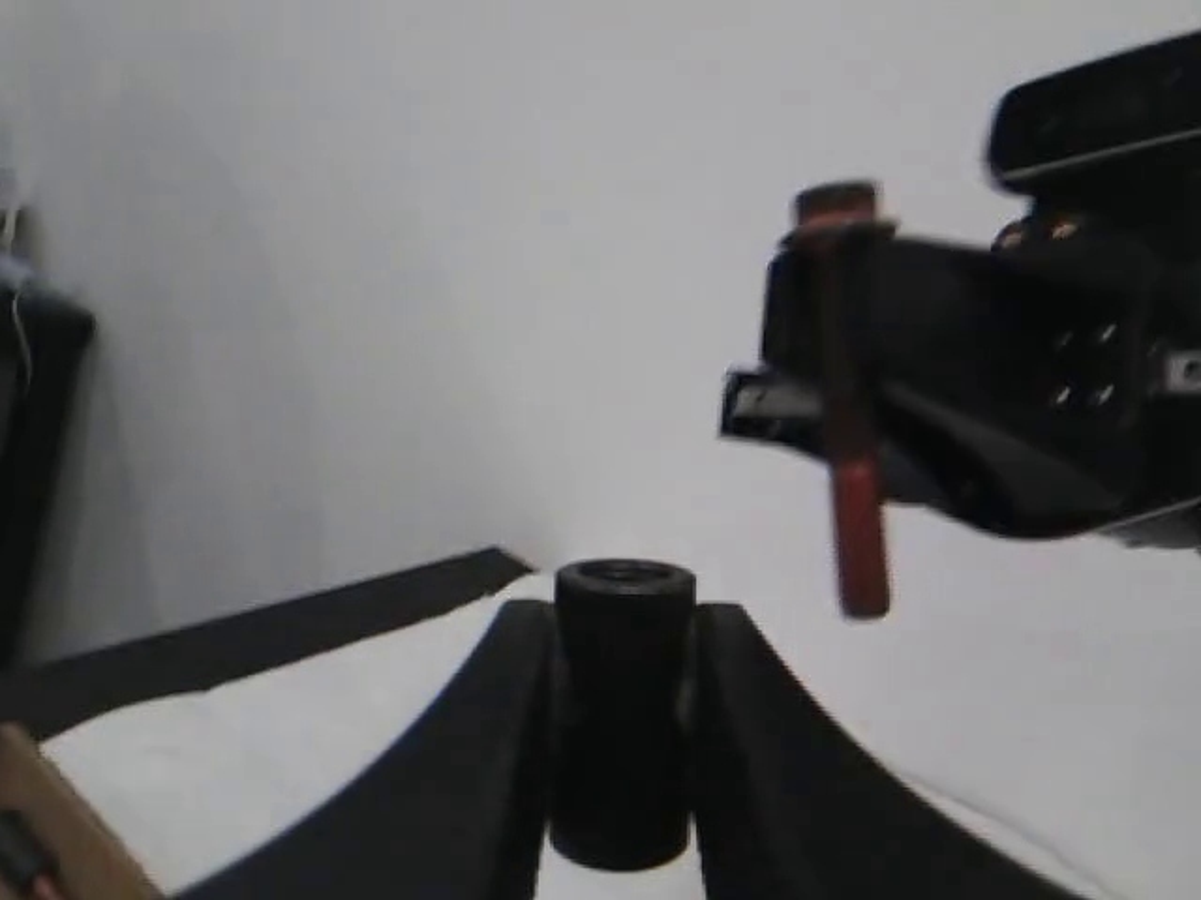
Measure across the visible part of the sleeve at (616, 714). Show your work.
Real size ~ 1.4 cm
Opposite edges: (558, 714), (687, 716)
Apparent size = sqrt((687 - 558)**2 + (716 - 714)**2) = 129 px
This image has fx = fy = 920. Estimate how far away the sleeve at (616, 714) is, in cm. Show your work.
Distance = focal length * real size / apparent size = 920 * 1.4 / 129 = 10.0 cm
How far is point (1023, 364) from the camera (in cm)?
16.5
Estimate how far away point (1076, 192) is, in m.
0.164
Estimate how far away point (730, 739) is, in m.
0.087
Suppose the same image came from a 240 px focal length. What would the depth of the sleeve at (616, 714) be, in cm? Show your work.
Distance = focal length * real size / apparent size = 240 * 1.4 / 129 = 2.6 cm
